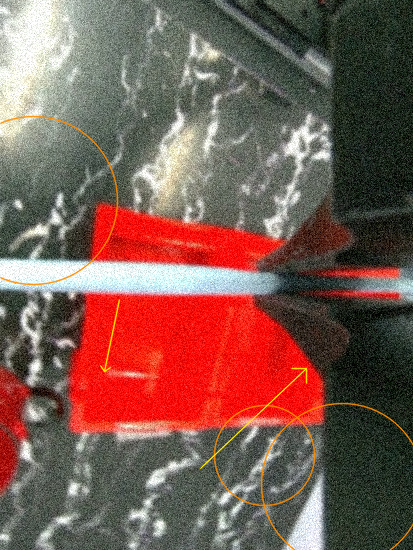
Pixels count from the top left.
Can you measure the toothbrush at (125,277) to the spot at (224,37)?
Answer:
32.3 centimetres
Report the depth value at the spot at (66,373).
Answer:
36.8 centimetres
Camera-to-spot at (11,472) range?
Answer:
28.3 centimetres
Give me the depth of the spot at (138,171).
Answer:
34.5 centimetres
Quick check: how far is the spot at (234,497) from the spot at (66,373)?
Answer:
28.6 centimetres
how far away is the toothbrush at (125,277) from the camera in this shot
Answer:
10.7 centimetres
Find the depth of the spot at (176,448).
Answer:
43.5 centimetres
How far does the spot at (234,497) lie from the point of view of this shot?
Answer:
48.6 centimetres
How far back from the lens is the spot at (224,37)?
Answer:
34.2 centimetres
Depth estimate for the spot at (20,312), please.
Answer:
34.0 centimetres
